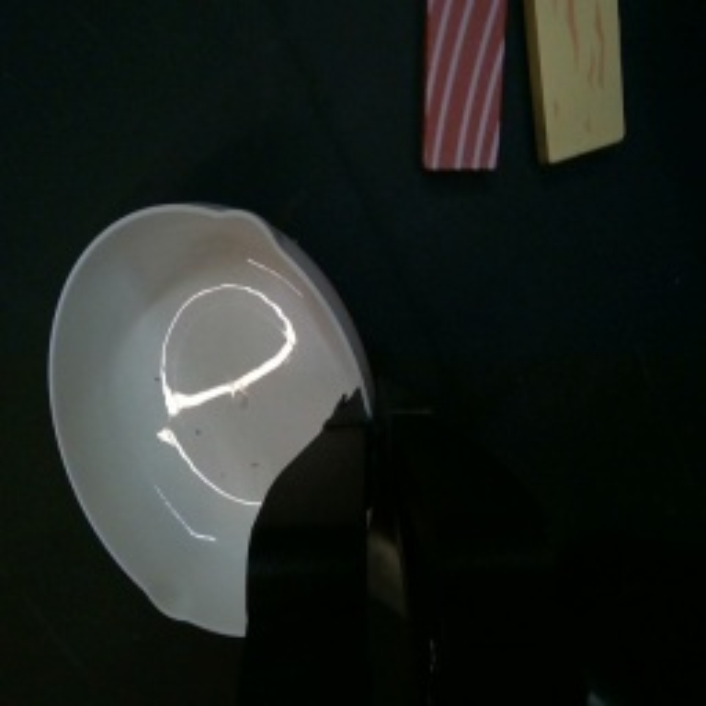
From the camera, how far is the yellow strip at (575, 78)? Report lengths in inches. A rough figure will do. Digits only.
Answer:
5
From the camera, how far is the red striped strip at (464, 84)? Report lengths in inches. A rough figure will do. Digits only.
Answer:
6
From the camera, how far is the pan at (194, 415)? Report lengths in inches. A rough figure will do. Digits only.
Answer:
6
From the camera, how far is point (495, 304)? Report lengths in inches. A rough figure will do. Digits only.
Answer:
6
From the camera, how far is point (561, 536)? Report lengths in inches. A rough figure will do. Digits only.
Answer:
7
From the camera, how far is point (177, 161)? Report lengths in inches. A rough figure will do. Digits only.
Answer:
6
